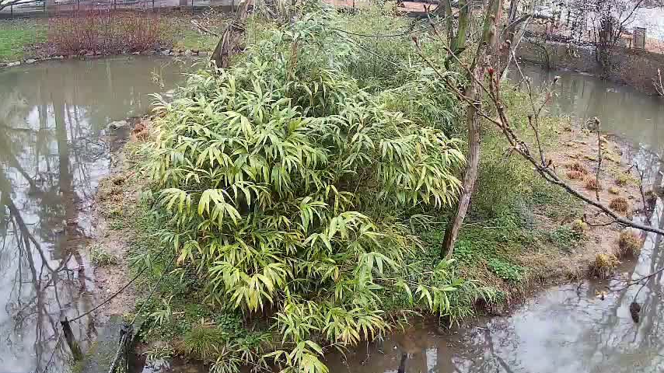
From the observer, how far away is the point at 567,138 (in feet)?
31.3

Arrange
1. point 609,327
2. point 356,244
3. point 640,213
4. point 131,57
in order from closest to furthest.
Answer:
point 356,244
point 609,327
point 640,213
point 131,57

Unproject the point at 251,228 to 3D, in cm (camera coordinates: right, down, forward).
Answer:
(-53, 28, 486)

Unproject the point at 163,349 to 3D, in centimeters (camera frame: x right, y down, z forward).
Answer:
(-115, 111, 504)

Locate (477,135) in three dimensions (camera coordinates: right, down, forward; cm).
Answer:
(110, -38, 543)

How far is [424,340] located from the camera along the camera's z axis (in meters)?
5.46

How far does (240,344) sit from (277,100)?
1.69 meters

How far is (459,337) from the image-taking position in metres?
5.50

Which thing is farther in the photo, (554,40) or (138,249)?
(554,40)

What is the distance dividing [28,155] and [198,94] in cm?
481

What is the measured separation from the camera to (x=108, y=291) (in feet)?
19.5

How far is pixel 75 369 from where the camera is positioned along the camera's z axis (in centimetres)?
474

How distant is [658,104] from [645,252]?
609cm

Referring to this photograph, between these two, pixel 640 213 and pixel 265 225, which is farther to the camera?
pixel 640 213

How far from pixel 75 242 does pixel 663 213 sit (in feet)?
20.1

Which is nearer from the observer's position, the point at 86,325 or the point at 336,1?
the point at 86,325

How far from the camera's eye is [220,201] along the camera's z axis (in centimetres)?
454

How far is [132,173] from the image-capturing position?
7962mm

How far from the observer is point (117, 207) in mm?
7241

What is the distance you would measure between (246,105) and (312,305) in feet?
4.76

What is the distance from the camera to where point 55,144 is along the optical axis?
9.80 meters

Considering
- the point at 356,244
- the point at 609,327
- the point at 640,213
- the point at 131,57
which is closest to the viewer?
the point at 356,244

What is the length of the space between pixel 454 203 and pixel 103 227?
3336 millimetres
